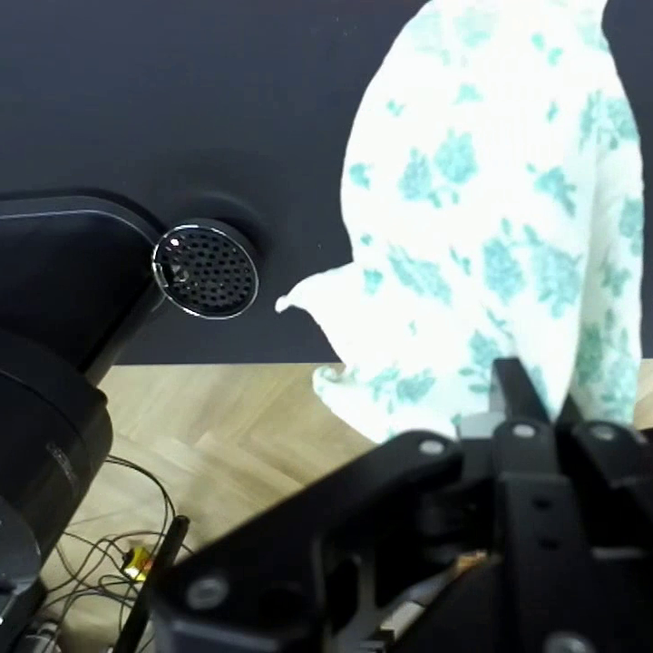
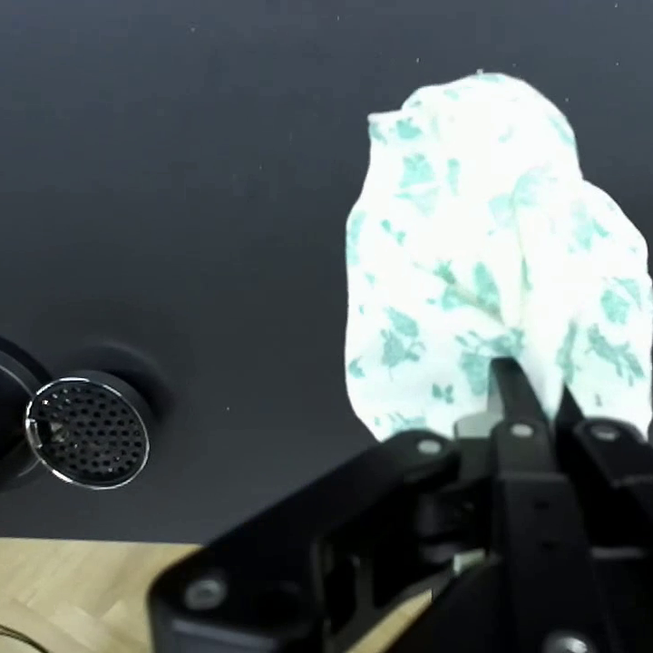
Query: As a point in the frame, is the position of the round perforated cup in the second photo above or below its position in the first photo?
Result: Below
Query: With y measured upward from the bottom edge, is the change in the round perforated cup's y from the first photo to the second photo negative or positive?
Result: Negative
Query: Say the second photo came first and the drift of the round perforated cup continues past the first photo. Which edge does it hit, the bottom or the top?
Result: The top
